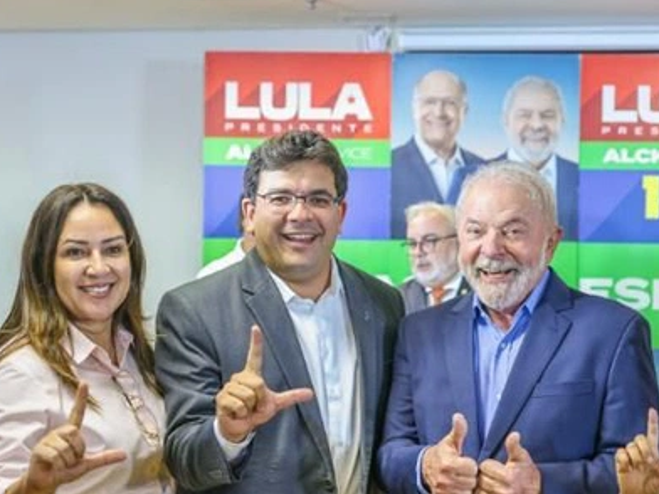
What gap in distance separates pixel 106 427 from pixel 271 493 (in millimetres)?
378

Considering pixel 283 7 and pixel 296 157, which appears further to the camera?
pixel 283 7

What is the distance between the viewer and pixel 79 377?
2360 mm

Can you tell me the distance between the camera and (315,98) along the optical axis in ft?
18.5

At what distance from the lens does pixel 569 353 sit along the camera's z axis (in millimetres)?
2291

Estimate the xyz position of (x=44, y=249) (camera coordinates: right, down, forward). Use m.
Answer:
(-0.60, 0.01, 2.40)

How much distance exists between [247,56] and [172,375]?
11.2 feet

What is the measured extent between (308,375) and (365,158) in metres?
3.21

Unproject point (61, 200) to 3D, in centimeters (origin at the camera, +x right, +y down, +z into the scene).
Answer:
(-57, -10, 240)

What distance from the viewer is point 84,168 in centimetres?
614

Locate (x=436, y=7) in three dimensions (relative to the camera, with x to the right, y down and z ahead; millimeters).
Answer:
(501, -1119, 5390)

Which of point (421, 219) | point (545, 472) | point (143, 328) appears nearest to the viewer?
point (545, 472)

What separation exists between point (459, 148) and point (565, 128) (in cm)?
53

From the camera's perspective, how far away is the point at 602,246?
553 centimetres

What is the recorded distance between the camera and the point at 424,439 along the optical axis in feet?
7.73

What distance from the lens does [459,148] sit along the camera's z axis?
5.58m

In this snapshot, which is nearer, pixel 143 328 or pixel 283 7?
pixel 143 328

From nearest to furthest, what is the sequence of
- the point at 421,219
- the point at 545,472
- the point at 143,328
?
1. the point at 545,472
2. the point at 143,328
3. the point at 421,219

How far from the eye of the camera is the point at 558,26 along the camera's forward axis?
18.7 ft

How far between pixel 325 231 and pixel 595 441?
29.3 inches

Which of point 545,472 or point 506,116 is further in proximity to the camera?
point 506,116

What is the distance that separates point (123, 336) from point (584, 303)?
101 centimetres

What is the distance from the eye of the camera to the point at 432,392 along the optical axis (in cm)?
236
